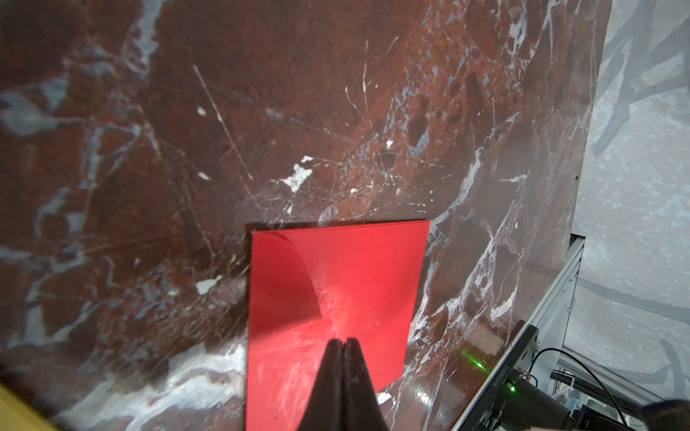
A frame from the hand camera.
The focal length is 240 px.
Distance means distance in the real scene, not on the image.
Next, the distance between the spot at (377,124) and the spot at (285,393). Answer: Approximately 12.8 cm.
does the spot at (212,332) sit closer to the lens than the spot at (285,393) does
Reply YES or NO. Answer: YES.
how far away is the spot at (375,383) from the camera in this shot Answer: Approximately 15.6 cm.
Range to the spot at (377,124)? Answer: Approximately 11.6 cm.
how far between the spot at (212,332) and the spot at (406,110) Answer: Approximately 12.8 cm.
How far is the spot at (451,65) located from the spot at (375,383)? Answer: Approximately 18.7 cm.
Tell me the distance from the viewpoint to the spot at (156,25). Answer: Approximately 6.5 cm.
